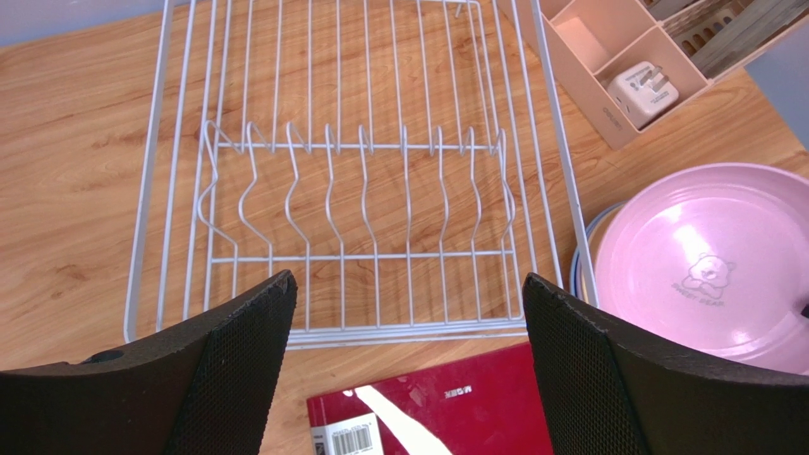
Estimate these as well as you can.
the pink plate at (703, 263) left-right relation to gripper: right
